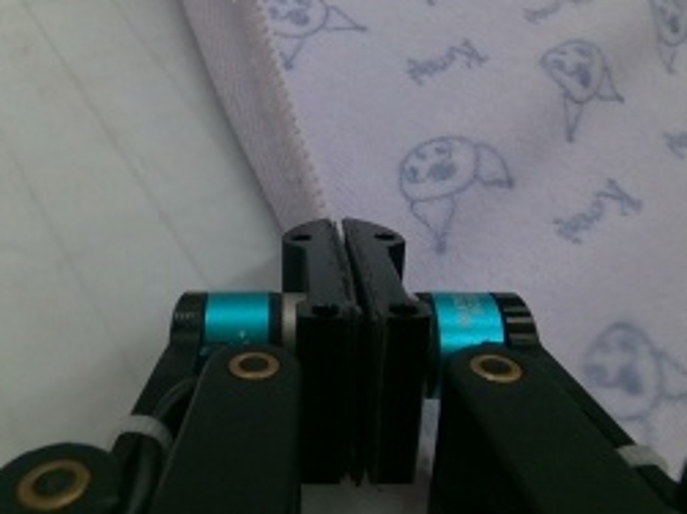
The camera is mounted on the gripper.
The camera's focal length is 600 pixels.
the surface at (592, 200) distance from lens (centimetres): 14.3
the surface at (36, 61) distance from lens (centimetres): 12.9
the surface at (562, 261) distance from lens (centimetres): 12.5
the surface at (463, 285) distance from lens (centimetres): 11.1
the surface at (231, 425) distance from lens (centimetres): 5.9
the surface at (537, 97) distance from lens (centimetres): 16.4
